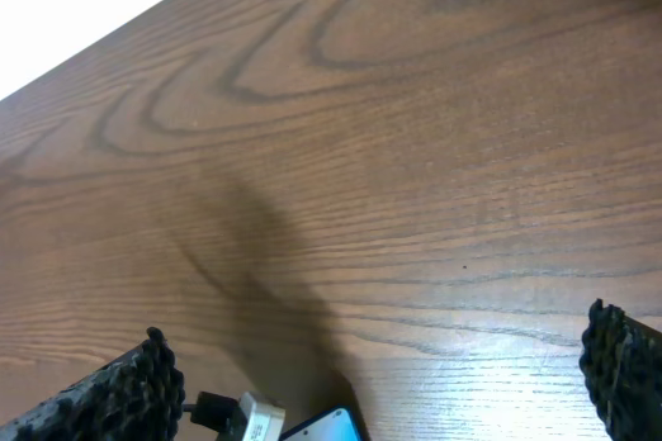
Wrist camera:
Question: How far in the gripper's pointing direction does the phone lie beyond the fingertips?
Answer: In the pointing direction, the distance still to close between the jaws and the phone is 15.4cm.

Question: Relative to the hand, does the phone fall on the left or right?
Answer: To grasp the phone, the jaws have to slide left.

